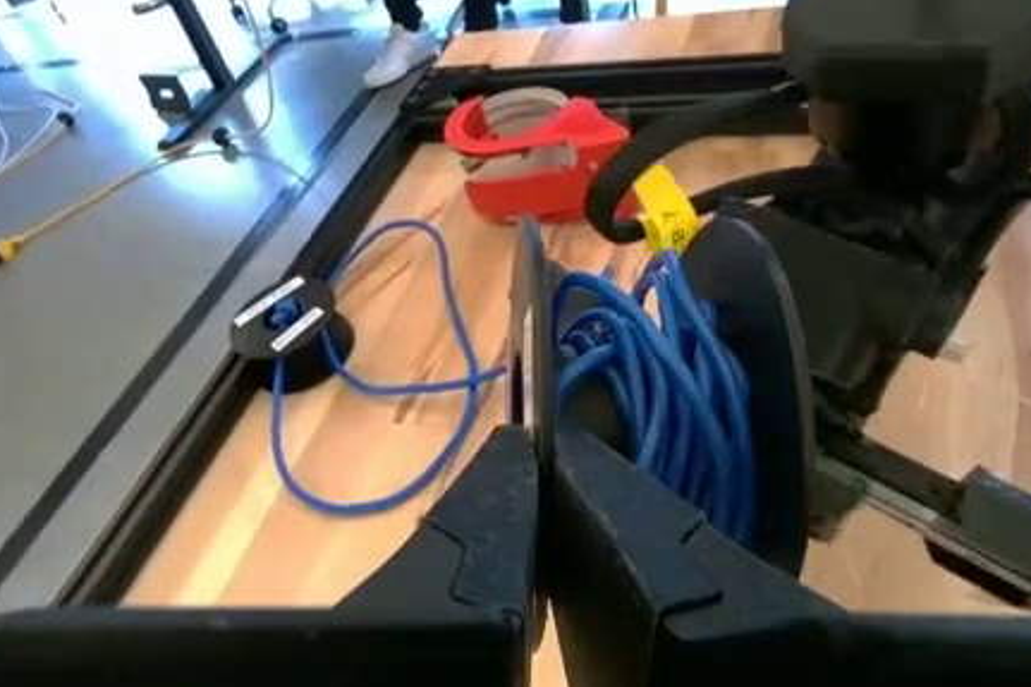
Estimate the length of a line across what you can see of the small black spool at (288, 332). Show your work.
Real span ≈ 6.9 cm
Opposite edges: (266, 288), (314, 384)
Span in pixels = √((314 - 266)² + (384 - 288)²) = 107 px
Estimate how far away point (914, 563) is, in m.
0.302
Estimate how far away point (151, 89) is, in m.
3.262
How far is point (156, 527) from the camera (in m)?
0.414
